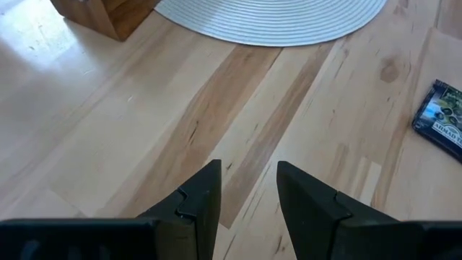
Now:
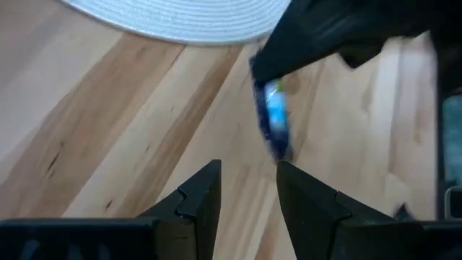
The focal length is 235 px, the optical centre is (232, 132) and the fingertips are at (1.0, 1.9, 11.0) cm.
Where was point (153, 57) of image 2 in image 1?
[257, 60]
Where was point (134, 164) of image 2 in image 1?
[246, 139]
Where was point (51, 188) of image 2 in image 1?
[191, 152]
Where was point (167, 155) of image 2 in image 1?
[271, 133]
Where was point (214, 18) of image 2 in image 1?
[304, 26]
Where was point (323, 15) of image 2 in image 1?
out of view
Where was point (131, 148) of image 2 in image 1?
[243, 127]
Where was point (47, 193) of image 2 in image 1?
[189, 155]
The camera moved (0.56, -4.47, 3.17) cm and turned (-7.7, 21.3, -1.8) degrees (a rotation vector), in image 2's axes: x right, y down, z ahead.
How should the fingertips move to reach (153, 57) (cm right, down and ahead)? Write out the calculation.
Same point in image 1: (257, 60)
Lens distortion: small
With the camera's turn undone = (257, 60) rotated by (7.7, -21.3, 1.8) degrees = (170, 20)
Parallax in y = 20 - 57 = -37 px
Pixels from centre = 20 - 132 = -112 px
Depth = (focal length * move down - pixels from centre * move ahead) / parallax = (235 * (-4.47) - (-112) * 3.17) / (-37) = (-1050.45 - (-355.04)) / (-37) = -695.41 / (-37) = 18.8 cm
Right of the camera = (x - centre x) * depth / focal length = (153 - 232) * 18.8 / 235 = -6.3 cm
Down from the camera = (y - centre y) * depth / focal length = (57 - 132) * 18.8 / 235 = -6.0 cm
From the fingertips = (right, down, depth) - fingertips = (-6.3, -6.0, 18.8) - (1.0, 1.9, 11.0) = (-7.3, -7.9, 7.8) cm
Would the fingertips close on that exact spot? no
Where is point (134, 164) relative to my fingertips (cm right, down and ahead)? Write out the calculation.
Same point in image 1: (246, 139)
Lens distortion: small
With the camera's turn undone = (246, 139) rotated by (7.7, -21.3, 1.8) degrees = (156, 106)
Parallax in y = 106 - 164 = -58 px
Pixels from centre = 106 - 132 = -26 px
Depth = (focal length * move down - pixels from centre * move ahead) / parallax = (235 * (-4.47) - (-26) * 3.17) / (-58) = (-1050.45 - (-82.42)) / (-58) = -968.03 / (-58) = 16.7 cm
Right of the camera = (x - centre x) * depth / focal length = (134 - 232) * 16.7 / 235 = -7.0 cm
Down from the camera = (y - centre y) * depth / focal length = (164 - 132) * 16.7 / 235 = 2.3 cm
From the fingertips = (right, down, depth) - fingertips = (-7.0, 2.3, 16.7) - (1.0, 1.9, 11.0) = (-8.0, 0.4, 5.7) cm
Would the fingertips close on that exact spot? no
